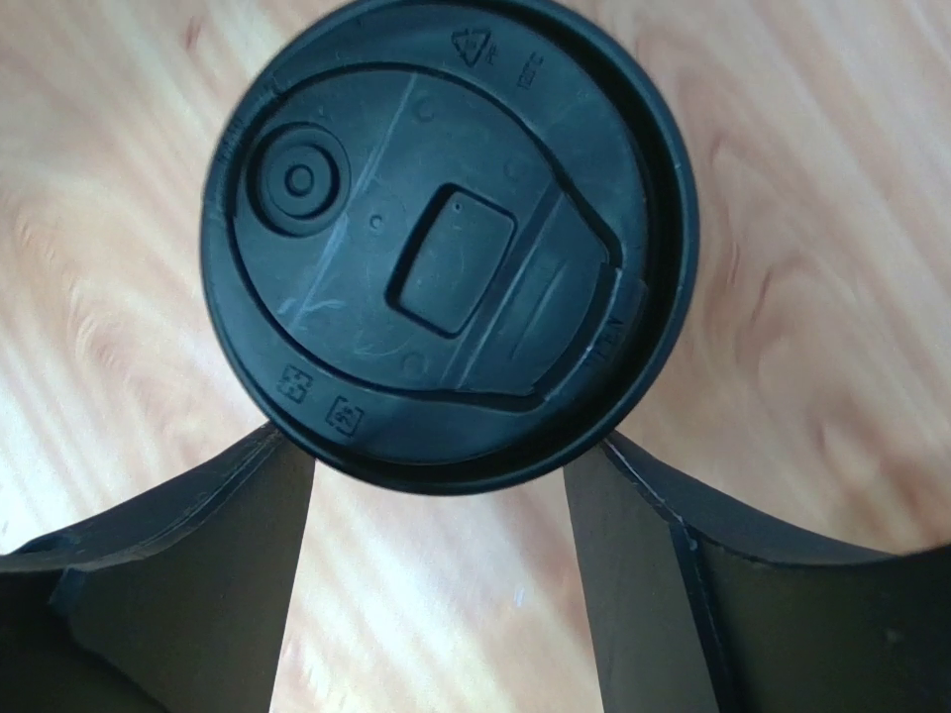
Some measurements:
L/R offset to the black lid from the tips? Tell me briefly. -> For the black lid: 0.3 centimeters right.
